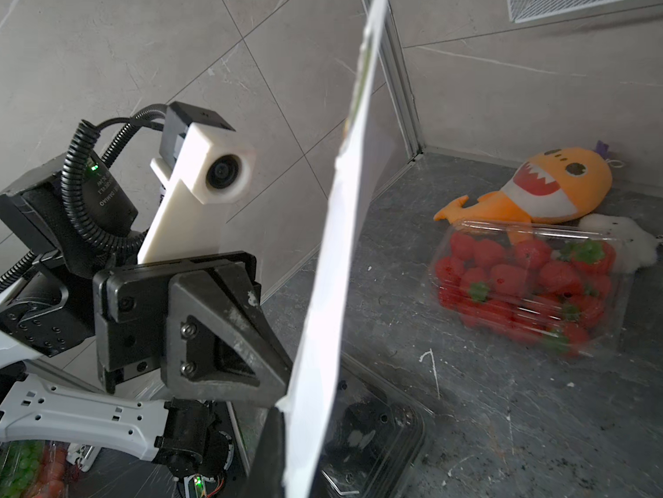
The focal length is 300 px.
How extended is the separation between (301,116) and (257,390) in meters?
0.633

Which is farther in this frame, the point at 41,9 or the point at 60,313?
the point at 41,9

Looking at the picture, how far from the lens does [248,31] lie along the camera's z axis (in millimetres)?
547

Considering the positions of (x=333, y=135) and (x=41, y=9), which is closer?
(x=41, y=9)

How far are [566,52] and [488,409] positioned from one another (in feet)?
1.607

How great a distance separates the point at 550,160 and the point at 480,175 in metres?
0.182

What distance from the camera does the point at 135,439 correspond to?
1.168 feet

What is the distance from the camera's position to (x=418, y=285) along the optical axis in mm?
556

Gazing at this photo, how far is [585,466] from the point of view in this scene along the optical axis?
0.339 metres

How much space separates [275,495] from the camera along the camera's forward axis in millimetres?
60

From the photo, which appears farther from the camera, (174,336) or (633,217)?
(633,217)

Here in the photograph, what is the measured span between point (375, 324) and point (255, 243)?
1.142 ft

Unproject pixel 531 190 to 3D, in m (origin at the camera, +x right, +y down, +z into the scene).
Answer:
(0.290, -0.080, 0.485)

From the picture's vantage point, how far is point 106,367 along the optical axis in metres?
0.136

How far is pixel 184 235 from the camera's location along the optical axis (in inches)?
6.14

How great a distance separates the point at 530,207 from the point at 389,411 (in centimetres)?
34.8

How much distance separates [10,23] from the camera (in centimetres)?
37.0

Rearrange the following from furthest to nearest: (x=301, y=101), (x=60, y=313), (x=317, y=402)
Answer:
(x=301, y=101), (x=60, y=313), (x=317, y=402)

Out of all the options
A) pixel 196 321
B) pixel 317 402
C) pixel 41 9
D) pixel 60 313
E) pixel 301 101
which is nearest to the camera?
pixel 317 402

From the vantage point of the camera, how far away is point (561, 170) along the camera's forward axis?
472mm

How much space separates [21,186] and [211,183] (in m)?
0.119

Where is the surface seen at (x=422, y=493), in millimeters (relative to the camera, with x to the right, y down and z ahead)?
(105, 271, 368)

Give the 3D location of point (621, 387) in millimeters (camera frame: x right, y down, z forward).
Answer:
(311, 141, 370)
